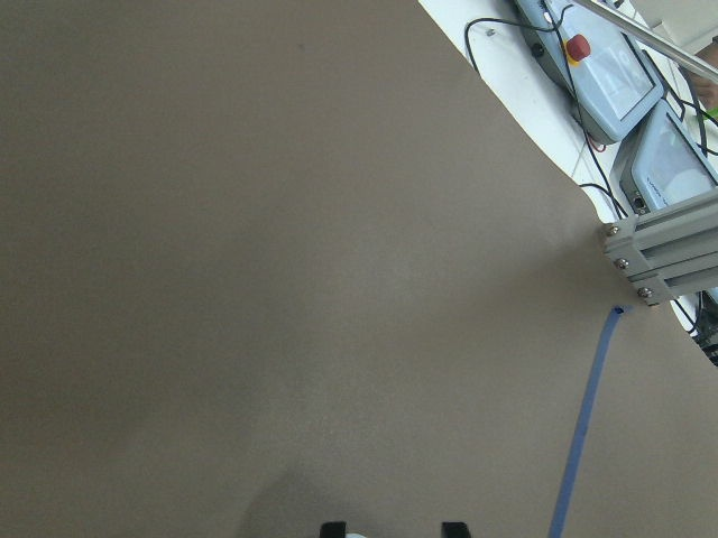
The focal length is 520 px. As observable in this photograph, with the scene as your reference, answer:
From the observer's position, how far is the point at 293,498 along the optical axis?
8.27 inches

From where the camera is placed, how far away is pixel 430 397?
26.4cm

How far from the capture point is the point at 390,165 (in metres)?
0.297

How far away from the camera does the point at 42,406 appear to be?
0.564ft

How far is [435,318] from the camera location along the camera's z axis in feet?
0.928

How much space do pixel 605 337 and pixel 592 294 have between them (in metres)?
0.032

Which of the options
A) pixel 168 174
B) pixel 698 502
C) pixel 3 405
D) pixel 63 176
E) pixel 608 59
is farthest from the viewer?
pixel 608 59

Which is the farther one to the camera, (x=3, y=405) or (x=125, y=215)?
(x=125, y=215)

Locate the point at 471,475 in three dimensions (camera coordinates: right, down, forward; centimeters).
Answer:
(5.7, 10.4, 26.5)

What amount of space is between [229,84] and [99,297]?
120mm

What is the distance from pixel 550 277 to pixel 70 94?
294mm

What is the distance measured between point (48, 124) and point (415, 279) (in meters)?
0.181

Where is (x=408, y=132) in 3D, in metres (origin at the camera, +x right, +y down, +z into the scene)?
(0.030, -0.084, 0.313)

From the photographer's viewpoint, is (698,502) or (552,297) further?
(698,502)

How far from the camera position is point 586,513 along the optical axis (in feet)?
1.004

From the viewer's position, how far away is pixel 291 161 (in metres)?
0.258

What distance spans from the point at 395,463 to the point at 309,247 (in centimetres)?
10.9

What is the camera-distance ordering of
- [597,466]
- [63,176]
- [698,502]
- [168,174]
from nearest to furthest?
[63,176], [168,174], [597,466], [698,502]

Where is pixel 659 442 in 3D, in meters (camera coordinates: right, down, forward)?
(0.214, 0.122, 0.372)

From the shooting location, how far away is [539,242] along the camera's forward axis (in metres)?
0.355

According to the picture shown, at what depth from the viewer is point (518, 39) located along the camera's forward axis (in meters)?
0.633

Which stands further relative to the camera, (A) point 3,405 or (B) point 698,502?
(B) point 698,502

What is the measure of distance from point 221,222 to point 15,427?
107 millimetres
